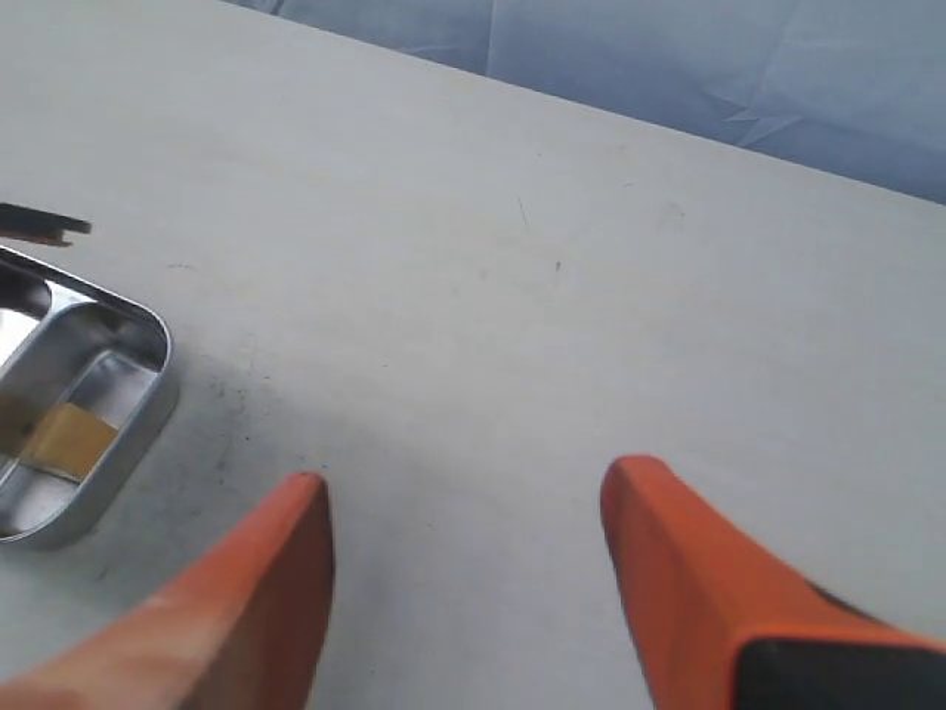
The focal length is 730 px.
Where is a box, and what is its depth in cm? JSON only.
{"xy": [141, 407], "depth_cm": 40.1}
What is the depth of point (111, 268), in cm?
51.4
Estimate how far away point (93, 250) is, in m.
0.520
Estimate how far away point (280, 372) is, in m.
0.485
